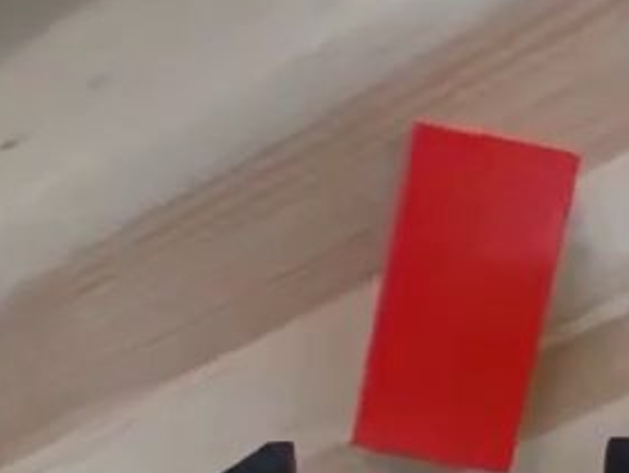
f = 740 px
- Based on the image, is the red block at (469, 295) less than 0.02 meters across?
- No
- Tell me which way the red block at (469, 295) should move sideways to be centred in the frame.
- Left
